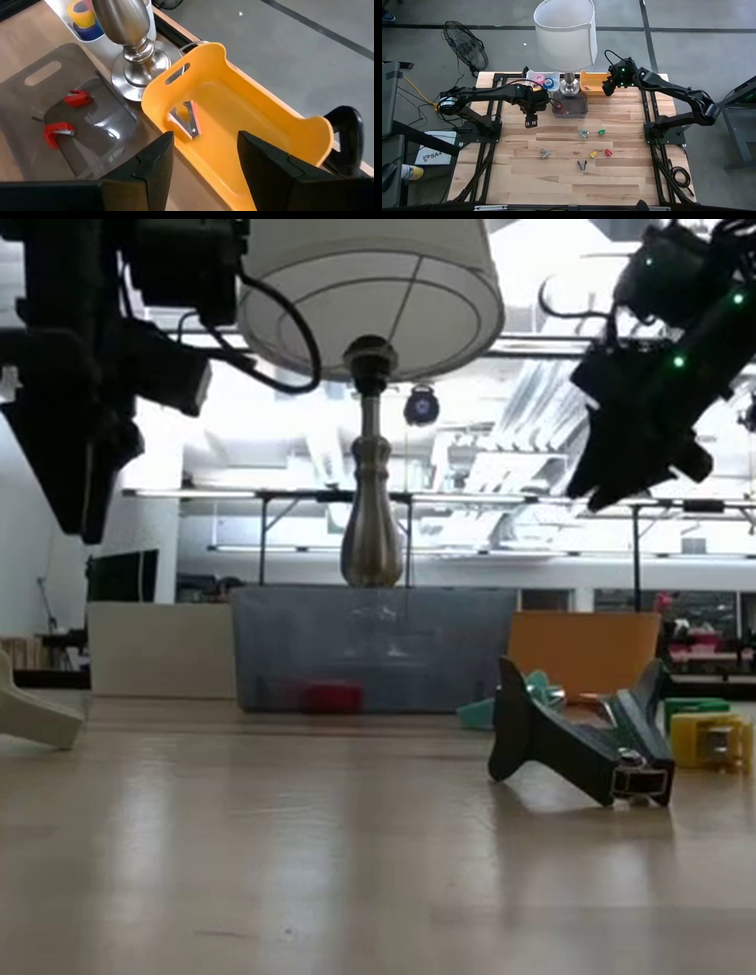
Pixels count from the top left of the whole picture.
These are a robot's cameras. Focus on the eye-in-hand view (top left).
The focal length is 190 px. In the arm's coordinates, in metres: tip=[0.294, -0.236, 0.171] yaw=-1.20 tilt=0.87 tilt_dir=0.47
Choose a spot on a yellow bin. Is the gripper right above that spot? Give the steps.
Yellow bin: pixel (228, 117)
Spot straight below the gripper: (212, 180)
Gap right in the image ≈ 0.029 m
Gap up in the image ≈ 0.093 m
Image right, in the arm's axes = (cos(yaw), sin(yaw)) = (cos(-1.20), sin(-1.20)) = (0.362, -0.932)
Image up, in the arm's axes = (-sin(yaw), cos(yaw)) = (0.932, 0.362)
Move = gap right · image right + gap up · image up = 0.029 · (0.362, -0.932) + 0.093 · (0.932, 0.362) = (0.097, 0.007) m
Target = tip + move = (0.294, -0.236) + (0.097, 0.007) = (0.391, -0.229) m
Distance to move = √(0.097² + 0.007²) = 0.097 m
Lined up (within 0.02 m)? 0.097 ≥ 0.02, so no
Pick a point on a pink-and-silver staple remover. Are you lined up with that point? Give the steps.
Pink-and-silver staple remover: pixel (192, 124)
Spot straight below the gripper: (212, 180)
Gap right in the image ≈ -0.027 m
Gap up in the image ≈ 0.078 m
Image right, in the arm's axes = (cos(yaw), sin(yaw)) = (cos(-1.20), sin(-1.20)) = (0.362, -0.932)
Image up, in the arm's axes = (-sin(yaw), cos(yaw)) = (0.932, 0.362)
Move = gap right · image right + gap up · image up = -0.027 · (0.362, -0.932) + 0.078 · (0.932, 0.362) = (0.063, 0.053) m
Target = tip + move = (0.294, -0.236) + (0.063, 0.053) = (0.357, -0.183) m
Distance to move = √(0.063² + 0.053²) = 0.082 m
Lined up (within 0.02 m)? 0.082 ≥ 0.02, so no
